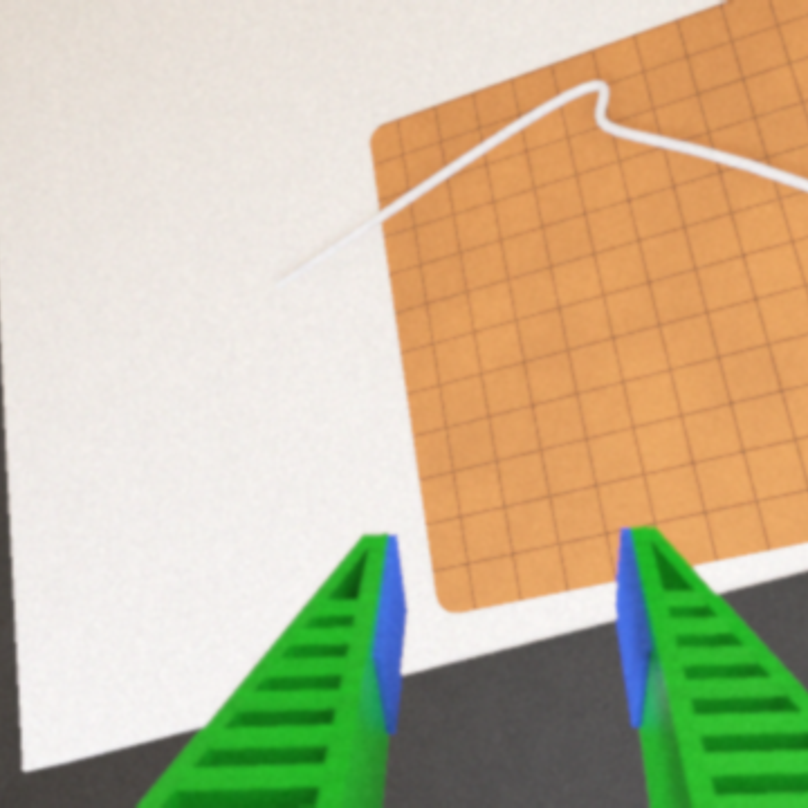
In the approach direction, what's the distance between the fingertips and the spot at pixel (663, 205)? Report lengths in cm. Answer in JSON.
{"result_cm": 29.9}
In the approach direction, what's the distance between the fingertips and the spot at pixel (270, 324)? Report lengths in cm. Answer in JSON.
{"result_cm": 31.4}
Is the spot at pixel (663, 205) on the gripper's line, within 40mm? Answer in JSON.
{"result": false}
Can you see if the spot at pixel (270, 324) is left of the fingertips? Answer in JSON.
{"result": true}
